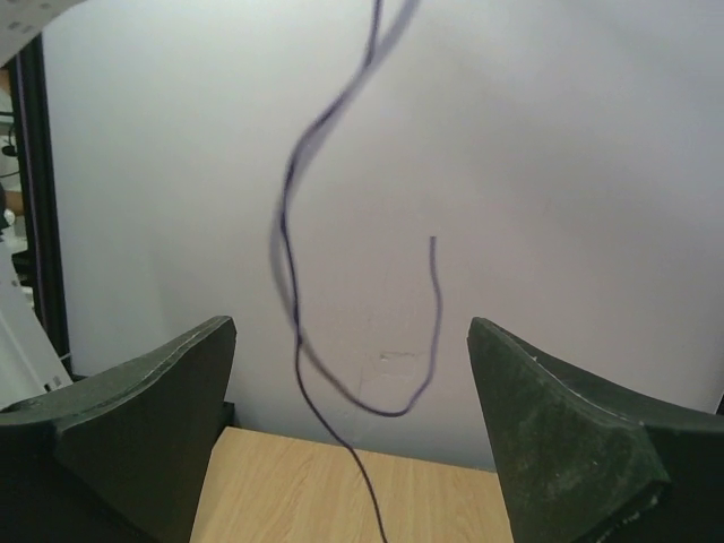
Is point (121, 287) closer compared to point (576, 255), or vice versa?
point (576, 255)

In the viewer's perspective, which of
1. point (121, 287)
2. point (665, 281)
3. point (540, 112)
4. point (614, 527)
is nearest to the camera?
point (614, 527)

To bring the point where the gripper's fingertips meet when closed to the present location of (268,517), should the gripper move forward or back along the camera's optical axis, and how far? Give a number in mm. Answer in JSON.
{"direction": "forward", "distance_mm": 380}

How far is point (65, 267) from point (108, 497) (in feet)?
2.508

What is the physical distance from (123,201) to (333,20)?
1.299 ft

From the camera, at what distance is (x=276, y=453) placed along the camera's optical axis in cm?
64.0

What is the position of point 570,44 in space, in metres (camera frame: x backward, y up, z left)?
(-0.522, 0.273, -0.245)

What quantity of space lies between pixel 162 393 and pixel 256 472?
0.566 meters

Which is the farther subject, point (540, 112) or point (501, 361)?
point (540, 112)

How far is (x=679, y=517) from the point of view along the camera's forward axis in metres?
0.055

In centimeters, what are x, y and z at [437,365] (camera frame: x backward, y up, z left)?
(-67.5, -13.9, -11.0)

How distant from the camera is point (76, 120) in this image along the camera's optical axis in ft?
2.058

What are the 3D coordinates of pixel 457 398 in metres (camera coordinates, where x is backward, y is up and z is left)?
(-0.687, -0.193, -0.144)

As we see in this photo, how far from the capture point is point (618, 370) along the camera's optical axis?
0.642 meters

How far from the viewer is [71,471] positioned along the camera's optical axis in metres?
0.069

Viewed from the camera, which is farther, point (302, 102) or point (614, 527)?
point (302, 102)

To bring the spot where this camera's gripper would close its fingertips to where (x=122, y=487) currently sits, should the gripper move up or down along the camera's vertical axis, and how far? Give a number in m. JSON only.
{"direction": "down", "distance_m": 0.022}

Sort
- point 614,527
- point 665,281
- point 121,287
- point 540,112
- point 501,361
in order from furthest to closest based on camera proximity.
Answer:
1. point 121,287
2. point 665,281
3. point 540,112
4. point 501,361
5. point 614,527

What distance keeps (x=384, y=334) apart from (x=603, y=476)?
1.990ft

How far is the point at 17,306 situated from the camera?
0.361 metres

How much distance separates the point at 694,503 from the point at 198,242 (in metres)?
0.678

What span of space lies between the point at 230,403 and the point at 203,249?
0.263 meters

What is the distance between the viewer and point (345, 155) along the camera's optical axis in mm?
596

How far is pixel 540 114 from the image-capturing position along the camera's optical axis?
551 millimetres

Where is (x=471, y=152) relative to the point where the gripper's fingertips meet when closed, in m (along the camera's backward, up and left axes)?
(-0.426, 0.176, -0.144)

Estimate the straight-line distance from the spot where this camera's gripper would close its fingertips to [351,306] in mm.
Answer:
516

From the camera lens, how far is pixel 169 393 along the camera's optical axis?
100mm
